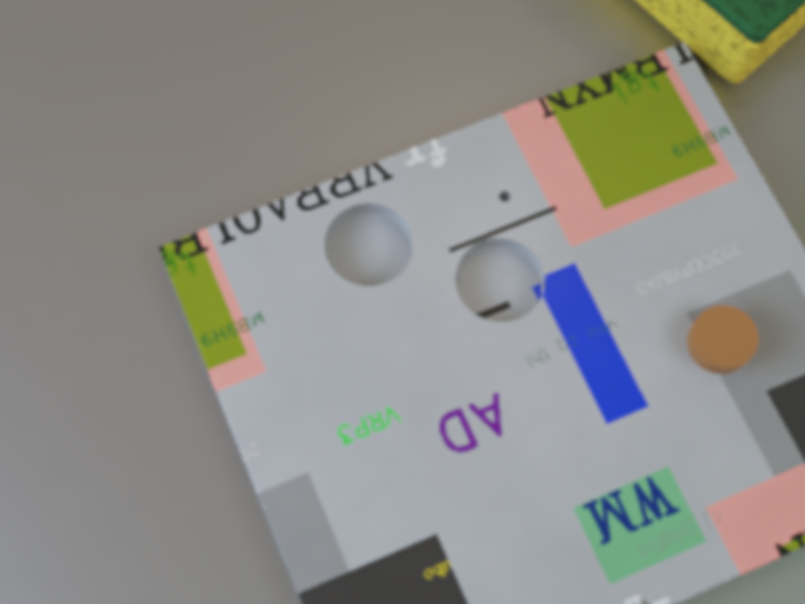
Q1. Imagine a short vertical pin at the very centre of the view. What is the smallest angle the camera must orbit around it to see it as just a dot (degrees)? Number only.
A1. 19

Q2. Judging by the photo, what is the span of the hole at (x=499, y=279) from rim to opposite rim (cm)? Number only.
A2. 3.2

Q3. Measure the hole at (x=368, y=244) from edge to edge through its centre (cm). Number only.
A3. 3.2

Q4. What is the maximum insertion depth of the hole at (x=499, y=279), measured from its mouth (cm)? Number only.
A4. 0.8

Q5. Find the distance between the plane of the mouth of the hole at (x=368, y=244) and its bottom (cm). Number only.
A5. 0.9

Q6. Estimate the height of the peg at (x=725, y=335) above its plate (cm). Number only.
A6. 0.9

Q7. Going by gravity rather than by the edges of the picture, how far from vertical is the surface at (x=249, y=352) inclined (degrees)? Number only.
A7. 90

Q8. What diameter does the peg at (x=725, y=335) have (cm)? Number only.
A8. 2.2

